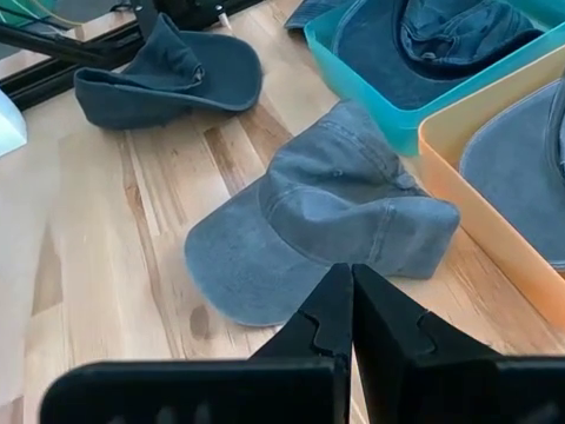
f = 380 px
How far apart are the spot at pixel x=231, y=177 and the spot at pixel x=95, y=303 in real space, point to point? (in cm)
17.4
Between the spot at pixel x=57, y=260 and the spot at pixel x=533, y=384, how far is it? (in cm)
45.6
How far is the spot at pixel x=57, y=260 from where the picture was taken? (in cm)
41.1
